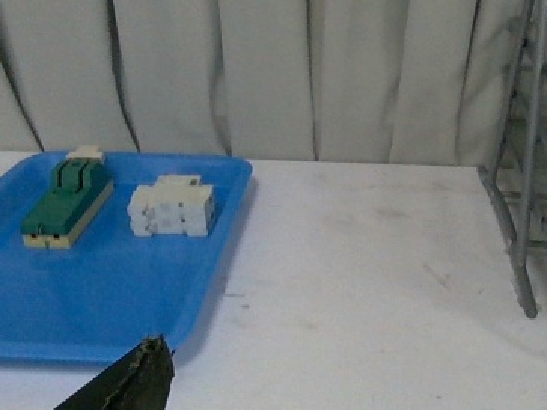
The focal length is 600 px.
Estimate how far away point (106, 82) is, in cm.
67.5
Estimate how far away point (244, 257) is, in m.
0.569
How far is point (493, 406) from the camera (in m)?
0.424
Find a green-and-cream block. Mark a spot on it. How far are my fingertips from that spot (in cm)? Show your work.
Where the fingertips would meet: pixel (403, 345), depth ≈ 10.2 cm
Green-and-cream block: pixel (67, 201), depth ≈ 58.8 cm
Forward = object depth - fingertip depth = 58.8 - 10.2 = 48.6 cm
Right of the fingertips ≈ -28.7 cm
Down from the fingertips ≈ -3.8 cm
Distance = sqrt(forward^2 + right^2 + down^2) = sqrt(48.6^2 + (-28.7)^2 + (-3.8)^2) = 56.6 cm
